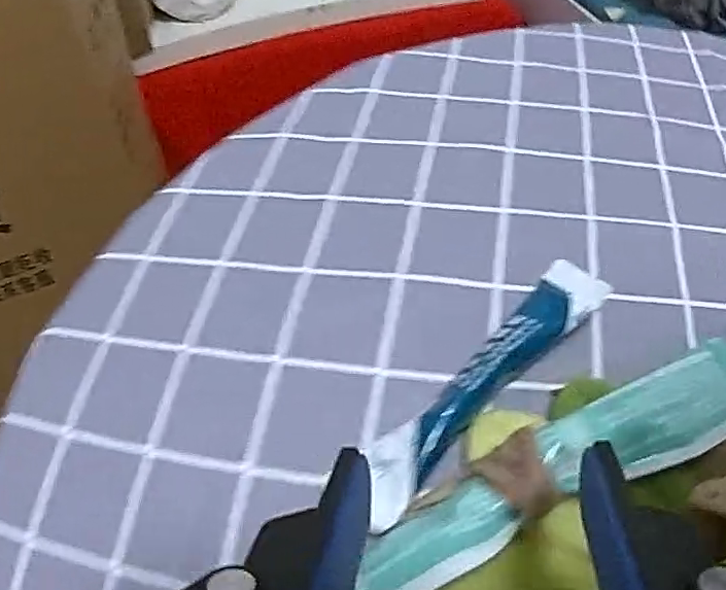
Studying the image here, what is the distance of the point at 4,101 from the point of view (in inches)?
25.38

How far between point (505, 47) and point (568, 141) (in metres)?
0.087

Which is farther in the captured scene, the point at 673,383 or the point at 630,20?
the point at 630,20

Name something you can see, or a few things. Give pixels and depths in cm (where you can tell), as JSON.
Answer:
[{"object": "flat teal plastic wrapper", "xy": [571, 451]}, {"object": "blue-and-white sachet", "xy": [519, 348], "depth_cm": 18.1}, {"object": "round grey-checked tabletop", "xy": [571, 152], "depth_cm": 25.4}]

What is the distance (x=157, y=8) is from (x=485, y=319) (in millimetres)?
1175

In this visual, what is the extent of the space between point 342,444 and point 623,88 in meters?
0.225

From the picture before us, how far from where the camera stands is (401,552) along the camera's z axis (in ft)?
0.480

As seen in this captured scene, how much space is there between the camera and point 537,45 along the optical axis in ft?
1.037

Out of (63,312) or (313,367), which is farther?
(63,312)

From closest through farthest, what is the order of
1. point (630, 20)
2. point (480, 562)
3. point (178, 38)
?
1. point (480, 562)
2. point (630, 20)
3. point (178, 38)

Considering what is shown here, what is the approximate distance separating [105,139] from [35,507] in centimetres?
65.7

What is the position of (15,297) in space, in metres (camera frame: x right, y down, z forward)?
(-0.527, 0.001, 0.855)

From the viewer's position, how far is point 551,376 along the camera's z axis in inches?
7.37

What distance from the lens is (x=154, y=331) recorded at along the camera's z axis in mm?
215

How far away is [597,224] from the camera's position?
0.741 ft

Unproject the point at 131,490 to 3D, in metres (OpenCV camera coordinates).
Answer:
(-0.071, 0.058, 0.176)

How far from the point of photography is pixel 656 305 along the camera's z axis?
199mm

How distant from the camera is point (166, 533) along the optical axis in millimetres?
167
